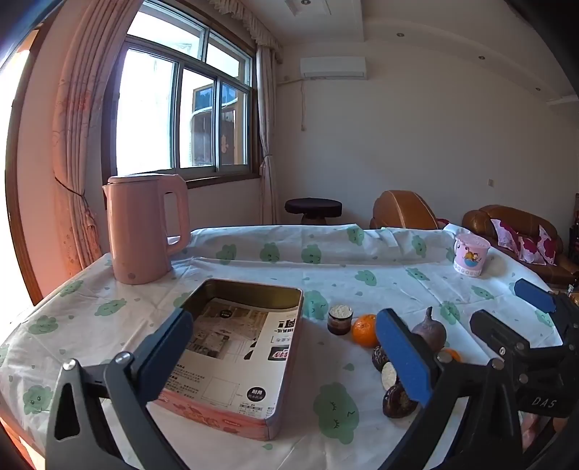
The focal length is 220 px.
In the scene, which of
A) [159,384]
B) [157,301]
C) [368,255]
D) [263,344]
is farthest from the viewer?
[368,255]

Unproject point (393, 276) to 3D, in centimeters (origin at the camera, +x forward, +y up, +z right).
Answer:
(42.3, -6.1, 23.1)

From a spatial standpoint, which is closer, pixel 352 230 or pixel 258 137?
pixel 352 230

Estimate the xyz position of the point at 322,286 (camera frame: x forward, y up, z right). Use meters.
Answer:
(0.393, -0.071, 0.071)

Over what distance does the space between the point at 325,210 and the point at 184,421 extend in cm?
211.6

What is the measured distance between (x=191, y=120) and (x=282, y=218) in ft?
5.10

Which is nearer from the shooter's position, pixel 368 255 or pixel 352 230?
pixel 368 255

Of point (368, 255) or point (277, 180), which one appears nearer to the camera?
point (368, 255)

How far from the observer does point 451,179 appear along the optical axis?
78.22 inches

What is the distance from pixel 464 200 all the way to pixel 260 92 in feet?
8.87

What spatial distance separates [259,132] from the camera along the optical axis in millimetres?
2256

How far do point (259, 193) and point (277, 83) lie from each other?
4.891 ft

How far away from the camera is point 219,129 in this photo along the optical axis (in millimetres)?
1721

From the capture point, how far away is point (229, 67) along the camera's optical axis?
174.5cm

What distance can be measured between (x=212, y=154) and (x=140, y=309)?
178.4 cm

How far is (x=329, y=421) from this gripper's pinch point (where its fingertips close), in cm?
13.6

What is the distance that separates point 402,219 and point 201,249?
1257 millimetres

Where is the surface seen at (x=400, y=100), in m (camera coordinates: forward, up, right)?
(1.889, 1.714, 1.370)

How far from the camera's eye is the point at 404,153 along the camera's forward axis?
6.927 feet

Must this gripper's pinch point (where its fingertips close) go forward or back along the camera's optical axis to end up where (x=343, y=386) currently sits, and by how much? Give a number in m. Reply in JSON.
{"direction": "forward", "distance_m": 0.064}

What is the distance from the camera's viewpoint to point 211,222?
1.74m

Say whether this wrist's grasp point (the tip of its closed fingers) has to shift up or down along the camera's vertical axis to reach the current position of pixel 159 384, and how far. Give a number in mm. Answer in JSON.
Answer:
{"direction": "down", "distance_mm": 20}

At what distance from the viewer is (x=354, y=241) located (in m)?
0.51

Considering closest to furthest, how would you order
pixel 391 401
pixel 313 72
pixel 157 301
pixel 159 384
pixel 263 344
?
1. pixel 159 384
2. pixel 391 401
3. pixel 263 344
4. pixel 157 301
5. pixel 313 72

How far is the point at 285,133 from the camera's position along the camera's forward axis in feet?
8.10

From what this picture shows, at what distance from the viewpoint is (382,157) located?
2.22m

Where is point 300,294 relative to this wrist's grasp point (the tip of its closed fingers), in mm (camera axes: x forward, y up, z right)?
(171, -30, 25)
